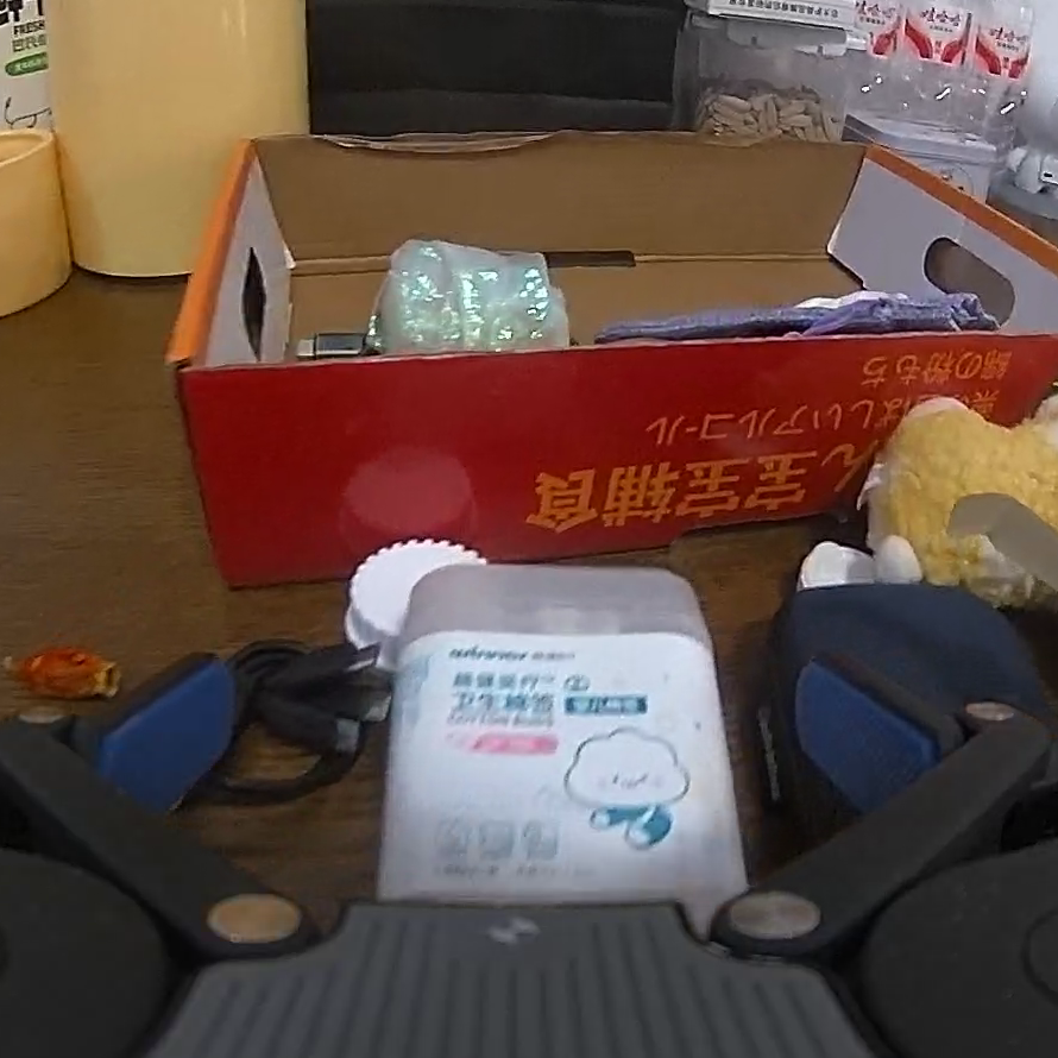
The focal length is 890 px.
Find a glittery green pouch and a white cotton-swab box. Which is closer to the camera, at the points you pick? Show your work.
Glittery green pouch: pixel (472, 296), depth ≈ 28.0 cm
White cotton-swab box: pixel (559, 718), depth ≈ 15.5 cm
Depths: 15.5 < 28.0
Answer: white cotton-swab box
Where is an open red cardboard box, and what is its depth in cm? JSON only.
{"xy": [643, 467], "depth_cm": 24.1}
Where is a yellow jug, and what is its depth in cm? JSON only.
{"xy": [180, 42], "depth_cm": 36.4}
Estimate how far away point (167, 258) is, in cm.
41.4
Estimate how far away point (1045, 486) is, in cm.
21.5
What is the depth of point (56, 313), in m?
0.39
